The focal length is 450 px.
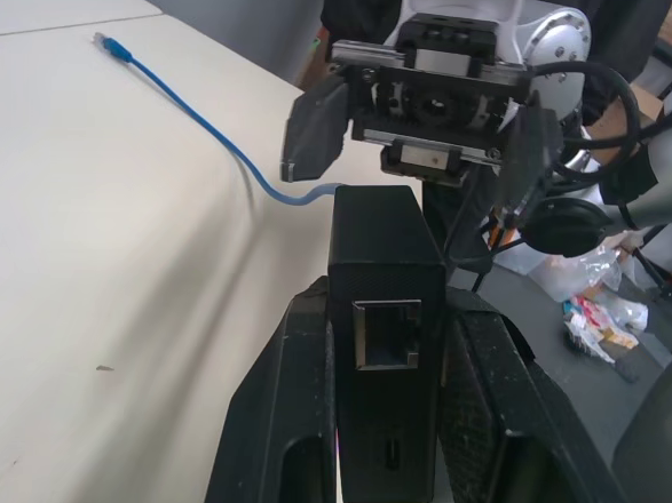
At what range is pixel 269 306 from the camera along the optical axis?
0.263 m

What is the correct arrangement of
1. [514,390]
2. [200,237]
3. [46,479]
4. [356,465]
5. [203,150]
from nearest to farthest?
[514,390] → [356,465] → [46,479] → [200,237] → [203,150]

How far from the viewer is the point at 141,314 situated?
218 mm

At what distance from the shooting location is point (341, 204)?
11.1 cm

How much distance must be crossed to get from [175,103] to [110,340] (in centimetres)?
27.3

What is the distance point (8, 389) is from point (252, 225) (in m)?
0.177

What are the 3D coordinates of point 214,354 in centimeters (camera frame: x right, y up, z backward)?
(-5.9, -5.1, -22.0)

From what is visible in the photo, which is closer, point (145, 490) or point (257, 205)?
point (145, 490)

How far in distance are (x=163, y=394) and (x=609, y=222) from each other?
318mm

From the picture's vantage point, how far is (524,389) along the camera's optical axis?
0.061 meters

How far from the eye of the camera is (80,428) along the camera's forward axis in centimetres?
16.7

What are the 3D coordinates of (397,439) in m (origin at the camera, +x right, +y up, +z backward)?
(0.012, -0.036, -0.086)

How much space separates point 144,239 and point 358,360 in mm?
211

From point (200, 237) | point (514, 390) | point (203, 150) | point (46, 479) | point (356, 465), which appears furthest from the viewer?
point (203, 150)

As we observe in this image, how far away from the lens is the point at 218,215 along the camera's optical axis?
30.6 cm

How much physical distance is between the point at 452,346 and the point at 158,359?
0.545 ft

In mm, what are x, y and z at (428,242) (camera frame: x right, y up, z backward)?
(18, 2, -87)

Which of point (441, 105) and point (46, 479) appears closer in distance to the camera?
point (46, 479)

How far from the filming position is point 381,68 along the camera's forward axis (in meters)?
0.173

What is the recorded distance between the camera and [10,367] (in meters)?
0.172

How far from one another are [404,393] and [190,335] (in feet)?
0.539

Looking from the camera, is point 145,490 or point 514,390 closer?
point 514,390

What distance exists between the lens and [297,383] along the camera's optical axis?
64 mm
